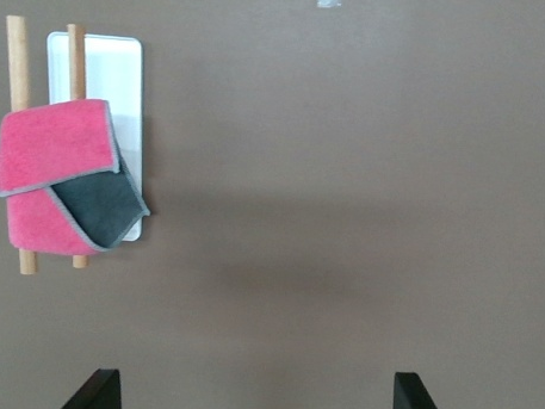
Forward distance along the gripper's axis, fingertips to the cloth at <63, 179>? 0.281 m
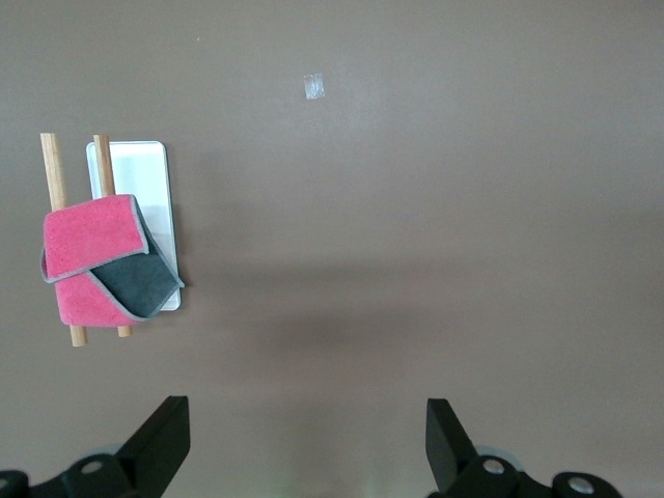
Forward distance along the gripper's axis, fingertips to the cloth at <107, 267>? 0.300 m
